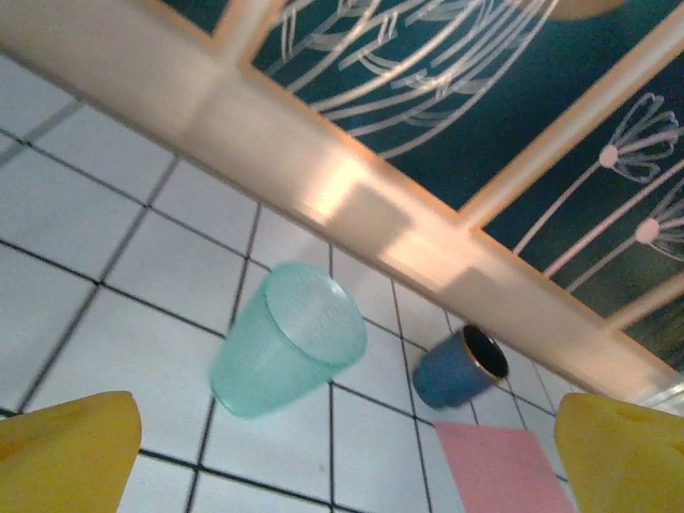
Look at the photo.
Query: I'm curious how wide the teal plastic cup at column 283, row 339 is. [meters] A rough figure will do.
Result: It measures about 0.06 m.
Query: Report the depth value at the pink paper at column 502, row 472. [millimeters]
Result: About 435 mm.
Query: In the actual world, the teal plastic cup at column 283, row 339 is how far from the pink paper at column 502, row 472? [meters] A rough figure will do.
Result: Around 0.34 m, point to point.
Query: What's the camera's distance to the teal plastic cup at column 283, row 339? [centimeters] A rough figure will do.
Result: Its depth is about 23 cm.
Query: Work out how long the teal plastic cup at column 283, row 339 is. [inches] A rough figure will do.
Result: I'd say 4 in.
